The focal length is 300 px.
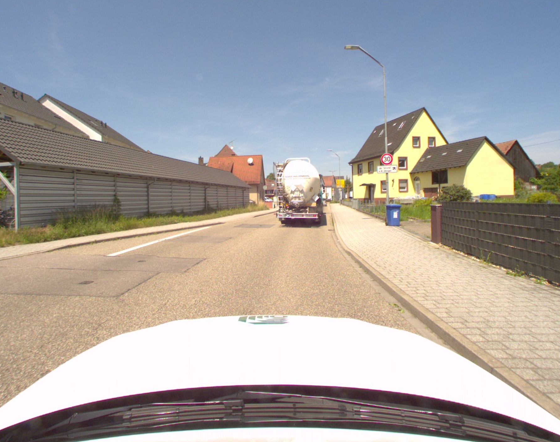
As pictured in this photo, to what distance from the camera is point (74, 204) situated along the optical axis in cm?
1244

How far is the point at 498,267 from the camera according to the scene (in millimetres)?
6242

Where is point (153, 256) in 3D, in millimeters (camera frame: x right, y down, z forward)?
(-3541, 959, 8293)

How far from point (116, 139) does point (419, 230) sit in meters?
35.5

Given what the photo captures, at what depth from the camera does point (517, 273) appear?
18.7 feet

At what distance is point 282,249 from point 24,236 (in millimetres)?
8679

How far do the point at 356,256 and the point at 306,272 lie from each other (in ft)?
6.21

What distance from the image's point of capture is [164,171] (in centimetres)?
2015

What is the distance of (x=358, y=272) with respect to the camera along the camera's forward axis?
6783mm

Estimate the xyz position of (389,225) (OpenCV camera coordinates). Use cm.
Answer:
(533, 17, 1542)

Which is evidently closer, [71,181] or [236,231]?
[71,181]

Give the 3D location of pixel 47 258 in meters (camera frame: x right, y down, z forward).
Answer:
(-6.24, 0.99, 7.77)

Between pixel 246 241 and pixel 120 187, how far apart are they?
27.3 feet

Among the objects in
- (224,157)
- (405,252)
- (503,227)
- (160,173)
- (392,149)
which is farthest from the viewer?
(224,157)

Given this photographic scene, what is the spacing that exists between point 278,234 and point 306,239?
189 centimetres

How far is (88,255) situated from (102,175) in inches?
281

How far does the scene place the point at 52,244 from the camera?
9552 millimetres

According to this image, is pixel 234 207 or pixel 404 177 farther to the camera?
pixel 404 177

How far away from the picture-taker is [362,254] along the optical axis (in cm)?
829

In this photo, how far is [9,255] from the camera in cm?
794

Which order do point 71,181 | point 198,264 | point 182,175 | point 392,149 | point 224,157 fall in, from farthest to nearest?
point 224,157 > point 392,149 > point 182,175 > point 71,181 > point 198,264

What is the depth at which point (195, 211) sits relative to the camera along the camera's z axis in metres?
23.8
